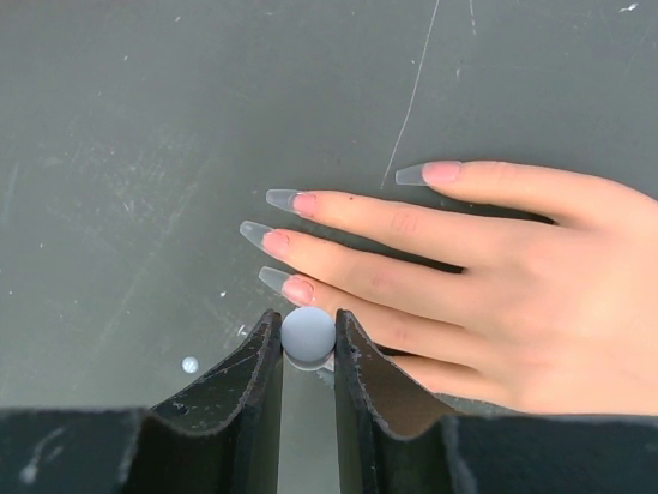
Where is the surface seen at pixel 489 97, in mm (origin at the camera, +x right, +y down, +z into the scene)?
(64, -60, 190)

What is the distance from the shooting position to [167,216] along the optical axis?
195mm

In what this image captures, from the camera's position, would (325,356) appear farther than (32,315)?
No

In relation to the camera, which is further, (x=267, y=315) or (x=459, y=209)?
(x=459, y=209)

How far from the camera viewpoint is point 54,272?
0.648 feet

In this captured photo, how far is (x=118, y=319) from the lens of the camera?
195 millimetres

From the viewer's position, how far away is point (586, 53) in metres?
0.188

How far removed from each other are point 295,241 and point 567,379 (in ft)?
0.350

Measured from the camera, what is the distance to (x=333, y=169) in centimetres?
19.2

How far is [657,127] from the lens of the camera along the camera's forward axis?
18.5 cm

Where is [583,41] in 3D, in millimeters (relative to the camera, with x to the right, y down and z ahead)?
(101, -82, 188)

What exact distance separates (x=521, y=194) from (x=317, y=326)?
91 millimetres

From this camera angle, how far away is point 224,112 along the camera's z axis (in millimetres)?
196

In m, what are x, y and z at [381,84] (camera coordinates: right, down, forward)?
(0.021, -0.066, 0.192)

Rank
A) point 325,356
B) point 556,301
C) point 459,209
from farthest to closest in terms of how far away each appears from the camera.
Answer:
1. point 459,209
2. point 556,301
3. point 325,356

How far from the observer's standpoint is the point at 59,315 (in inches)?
7.74

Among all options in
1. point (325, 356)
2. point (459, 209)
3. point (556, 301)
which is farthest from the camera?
point (459, 209)

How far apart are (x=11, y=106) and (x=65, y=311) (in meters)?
0.093

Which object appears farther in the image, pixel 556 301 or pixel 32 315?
pixel 32 315

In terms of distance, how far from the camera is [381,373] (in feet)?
0.307

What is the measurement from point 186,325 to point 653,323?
0.168 meters

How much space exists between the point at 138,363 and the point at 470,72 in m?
0.181

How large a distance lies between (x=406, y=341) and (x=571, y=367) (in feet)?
0.179
